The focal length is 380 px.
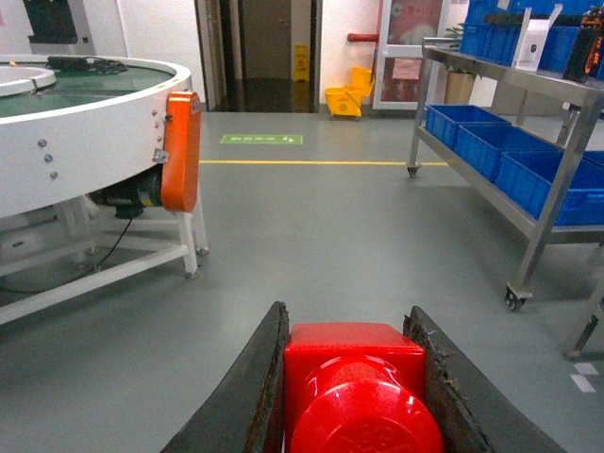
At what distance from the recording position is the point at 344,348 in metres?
0.08

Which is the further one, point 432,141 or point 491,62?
point 432,141

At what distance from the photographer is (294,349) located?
0.08 metres

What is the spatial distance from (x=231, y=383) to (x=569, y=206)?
1694mm

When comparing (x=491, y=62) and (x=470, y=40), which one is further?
(x=470, y=40)

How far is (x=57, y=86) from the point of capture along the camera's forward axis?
159.8cm

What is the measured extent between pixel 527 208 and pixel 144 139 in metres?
1.51

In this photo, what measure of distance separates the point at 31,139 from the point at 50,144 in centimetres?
4.3

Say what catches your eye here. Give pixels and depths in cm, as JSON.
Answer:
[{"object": "red block", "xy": [356, 377], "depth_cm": 7.3}, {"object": "shelf", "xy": [490, 184], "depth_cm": 181.0}]

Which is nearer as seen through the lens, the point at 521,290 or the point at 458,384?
the point at 458,384

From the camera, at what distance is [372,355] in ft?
0.27

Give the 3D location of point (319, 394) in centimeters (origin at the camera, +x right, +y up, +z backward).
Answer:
(0.2, -3.0, -7.1)

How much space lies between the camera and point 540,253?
58.37 inches

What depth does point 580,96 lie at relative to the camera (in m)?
1.23

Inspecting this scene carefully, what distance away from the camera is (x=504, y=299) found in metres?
1.69

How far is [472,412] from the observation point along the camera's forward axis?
65mm

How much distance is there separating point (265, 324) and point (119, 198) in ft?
4.94

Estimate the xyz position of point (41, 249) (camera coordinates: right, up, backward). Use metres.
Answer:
(-1.204, -0.063, -1.716)
